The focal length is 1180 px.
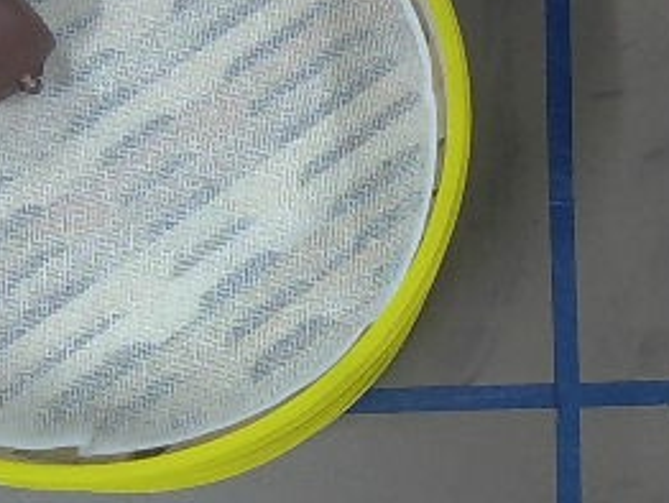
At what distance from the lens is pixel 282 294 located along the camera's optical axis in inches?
15.78

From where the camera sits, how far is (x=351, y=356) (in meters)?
0.37

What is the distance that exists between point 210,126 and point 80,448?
115 millimetres

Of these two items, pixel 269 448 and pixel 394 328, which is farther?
pixel 269 448

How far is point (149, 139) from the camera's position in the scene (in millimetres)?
410

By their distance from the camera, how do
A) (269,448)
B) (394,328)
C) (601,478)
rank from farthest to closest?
(601,478)
(269,448)
(394,328)

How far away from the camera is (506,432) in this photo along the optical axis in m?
0.46

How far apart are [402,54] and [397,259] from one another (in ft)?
0.22

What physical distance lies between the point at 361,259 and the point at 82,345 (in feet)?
0.32

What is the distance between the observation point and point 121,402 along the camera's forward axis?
0.41m

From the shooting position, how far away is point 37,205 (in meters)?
0.41

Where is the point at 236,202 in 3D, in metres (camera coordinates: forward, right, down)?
(0.406, -0.032, -0.016)

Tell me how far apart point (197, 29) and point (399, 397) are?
0.531 ft

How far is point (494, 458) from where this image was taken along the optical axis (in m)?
0.47

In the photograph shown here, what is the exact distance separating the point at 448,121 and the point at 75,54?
0.13 m

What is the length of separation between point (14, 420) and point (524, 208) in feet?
0.66

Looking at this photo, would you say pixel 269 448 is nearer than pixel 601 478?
Yes

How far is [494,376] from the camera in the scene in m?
0.47

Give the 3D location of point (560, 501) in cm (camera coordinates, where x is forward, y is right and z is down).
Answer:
(46.2, 8.9, 10.0)

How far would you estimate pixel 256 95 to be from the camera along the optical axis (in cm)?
40.5

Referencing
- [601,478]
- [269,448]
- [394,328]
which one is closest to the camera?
[394,328]

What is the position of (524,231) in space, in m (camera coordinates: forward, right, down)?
(0.464, 0.075, -0.008)
